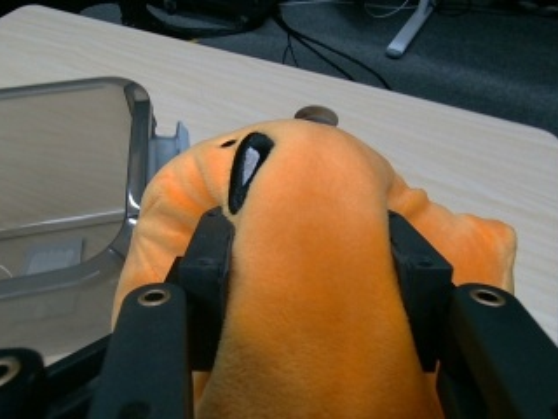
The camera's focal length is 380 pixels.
Find the distance between the spot at pixel (89, 252) and the camera.
A. 32.7cm B. 22.8cm
=> A
I'd like the distance from the camera to the spot at pixel (401, 280).
A. 1.2cm B. 7.9cm C. 2.2cm D. 4.2cm
=> B
Pick the farther one: the spot at pixel (360, 68) or the spot at pixel (272, 358).
A. the spot at pixel (360, 68) B. the spot at pixel (272, 358)
=> A
what's the gap in depth from the spot at pixel (393, 98) to the spot at pixel (490, 105)
A. 69.5cm B. 98.4cm
=> B
Tell me the distance from the camera to the spot at pixel (164, 56).
A. 32.1cm B. 51.5cm C. 82.7cm
=> B
Please give distance of the spot at pixel (360, 68) from the spot at pixel (490, 105).
A. 51.9cm B. 33.7cm
=> A
